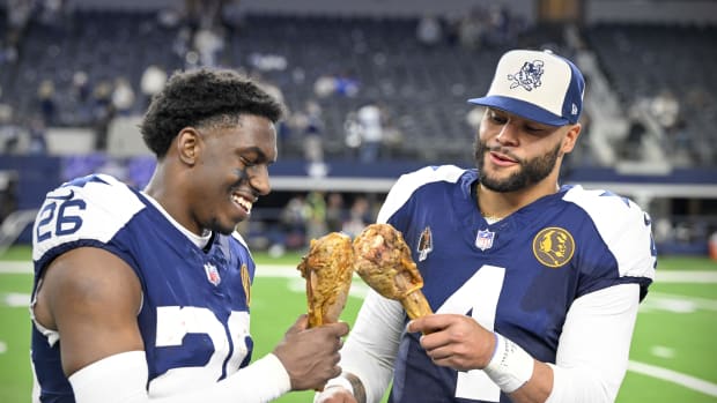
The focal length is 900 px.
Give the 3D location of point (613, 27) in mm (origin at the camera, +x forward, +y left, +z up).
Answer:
(26766, -7616, 5215)

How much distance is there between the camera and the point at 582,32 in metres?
26.2

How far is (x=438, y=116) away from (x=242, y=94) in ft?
60.1

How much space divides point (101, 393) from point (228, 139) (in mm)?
826

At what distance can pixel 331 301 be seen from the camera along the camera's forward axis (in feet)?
8.45

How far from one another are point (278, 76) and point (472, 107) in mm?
4848

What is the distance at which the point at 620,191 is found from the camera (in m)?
18.6

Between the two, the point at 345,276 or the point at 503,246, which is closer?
the point at 345,276

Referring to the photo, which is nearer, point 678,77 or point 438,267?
point 438,267

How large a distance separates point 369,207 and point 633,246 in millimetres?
15647

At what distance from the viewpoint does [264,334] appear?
896 centimetres

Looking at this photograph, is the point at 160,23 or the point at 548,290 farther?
the point at 160,23

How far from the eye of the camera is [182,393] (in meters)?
2.48

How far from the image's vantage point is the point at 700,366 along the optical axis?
325 inches

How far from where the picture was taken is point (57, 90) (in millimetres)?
20781

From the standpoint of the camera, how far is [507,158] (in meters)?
2.97

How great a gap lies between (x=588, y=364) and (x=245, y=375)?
41.2 inches

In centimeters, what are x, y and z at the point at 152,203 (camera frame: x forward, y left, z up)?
(268, 62, -1)

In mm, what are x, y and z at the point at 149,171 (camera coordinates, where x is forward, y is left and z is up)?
(17359, 4043, 582)

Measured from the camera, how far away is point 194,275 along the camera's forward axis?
2.68 meters

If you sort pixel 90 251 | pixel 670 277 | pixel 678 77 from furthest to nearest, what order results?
pixel 678 77 > pixel 670 277 > pixel 90 251

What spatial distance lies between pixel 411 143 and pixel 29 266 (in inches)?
328

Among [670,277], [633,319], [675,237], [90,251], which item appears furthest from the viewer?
[675,237]
